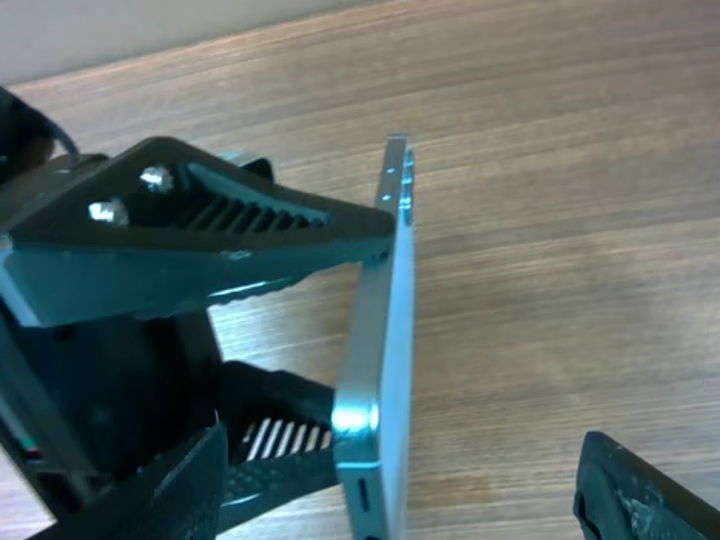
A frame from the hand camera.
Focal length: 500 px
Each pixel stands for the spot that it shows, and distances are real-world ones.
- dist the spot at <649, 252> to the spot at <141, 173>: 30.5 cm
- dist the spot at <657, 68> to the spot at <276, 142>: 29.3 cm
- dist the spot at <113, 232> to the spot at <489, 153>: 30.0 cm
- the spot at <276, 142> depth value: 40.6 cm
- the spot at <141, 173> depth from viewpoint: 13.3 cm
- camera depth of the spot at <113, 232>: 10.9 cm
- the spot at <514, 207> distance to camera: 34.3 cm
